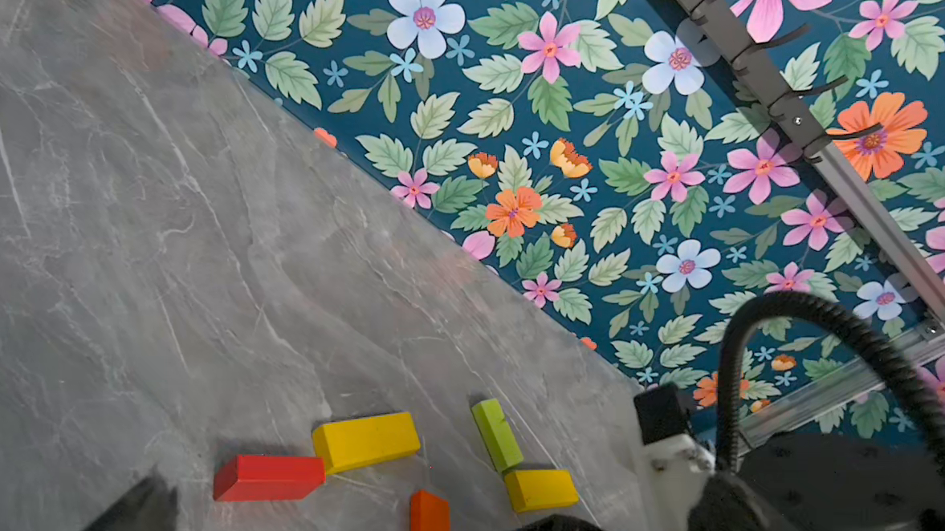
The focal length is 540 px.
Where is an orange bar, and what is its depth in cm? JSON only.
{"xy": [428, 509], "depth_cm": 40.8}
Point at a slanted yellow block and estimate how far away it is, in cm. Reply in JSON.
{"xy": [540, 489], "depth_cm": 51.3}
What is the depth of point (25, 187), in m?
0.355
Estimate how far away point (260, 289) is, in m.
0.440
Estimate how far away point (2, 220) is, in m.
0.332
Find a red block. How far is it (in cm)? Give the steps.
Position in the image: (257, 476)
Opposite edges: (215, 478), (324, 478)
Span in pixels = 324 − 215 = 109 px
Actual span ≈ 6.6 cm
Distance = focal length × actual span ÷ span in pixels = 540 × 6.6 ÷ 109 = 32.7 cm
